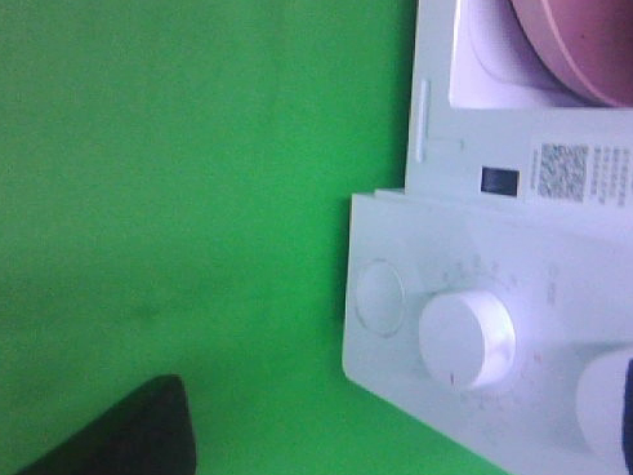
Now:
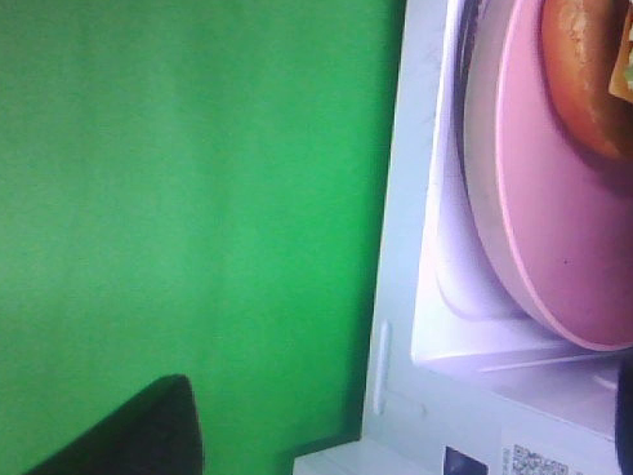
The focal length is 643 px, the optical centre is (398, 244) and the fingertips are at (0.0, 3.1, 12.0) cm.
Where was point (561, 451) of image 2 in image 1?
[582, 134]
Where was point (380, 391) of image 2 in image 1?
[422, 142]
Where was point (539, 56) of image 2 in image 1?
out of view
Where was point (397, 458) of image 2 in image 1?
[440, 189]
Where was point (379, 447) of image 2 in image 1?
[422, 186]
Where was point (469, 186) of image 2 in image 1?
out of view
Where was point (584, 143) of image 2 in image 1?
out of view
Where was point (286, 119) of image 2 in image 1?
out of view
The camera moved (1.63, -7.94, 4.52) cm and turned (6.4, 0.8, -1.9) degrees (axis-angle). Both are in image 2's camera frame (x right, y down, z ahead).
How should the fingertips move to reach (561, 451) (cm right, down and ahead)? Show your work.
Same point in image 1: (582, 134)
Lens distortion: small
Without the rotation = (582, 134) rotated by (-6.4, -0.8, 1.9) degrees = (572, 213)
Shift in y = 213 − 451 = -238 px
Pixels from centre = 213 − 244 = -31 px
Depth = (focal length × move down − pixels from centre × move ahead) ÷ shift = (643 × (-7.94) − (-31) × 4.52) ÷ (-238) = (-5105.42 − (-140.12)) ÷ (-238) = -4965.3 ÷ (-238) = 20.9 cm
Right of the camera = (x − centre x) × depth ÷ focal length = (561 − 398) × 20.9 ÷ 643 = 5.3 cm
Down from the camera = (y − centre y) × depth ÷ focal length = (451 − 244) × 20.9 ÷ 643 = 6.7 cm
From the fingertips = (right, down, depth) − fingertips = (5.3, 6.7, 20.9) − (0.0, 3.1, 12.0) = (5.3, 3.6, 8.9) cm
Is that point where the fingertips would close? no
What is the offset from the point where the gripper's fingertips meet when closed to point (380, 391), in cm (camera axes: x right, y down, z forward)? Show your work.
Same point in image 1: (422, 142)
Lens distortion: small
Without the rotation = (422, 142) rotated by (-6.4, -0.8, 1.9) degrees = (415, 215)
Shift in y = 215 − 391 = -176 px
Pixels from centre = 215 − 244 = -29 px
Depth = (focal length × move down − pixels from centre × move ahead) ÷ shift = (643 × (-7.94) − (-29) × 4.52) ÷ (-176) = (-5105.42 − (-131.08)) ÷ (-176) = -4974.34 ÷ (-176) = 28.3 cm
Right of the camera = (x − centre x) × depth ÷ focal length = (380 − 398) × 28.3 ÷ 643 = -0.8 cm
Down from the camera = (y − centre y) × depth ÷ focal length = (391 − 244) × 28.3 ÷ 643 = 6.5 cm
From the fingertips = (right, down, depth) − fingertips = (-0.8, 6.5, 28.3) − (0.0, 3.1, 12.0) = (-0.8, 3.4, 16.3) cm
Is that point where the fingertips would close? no
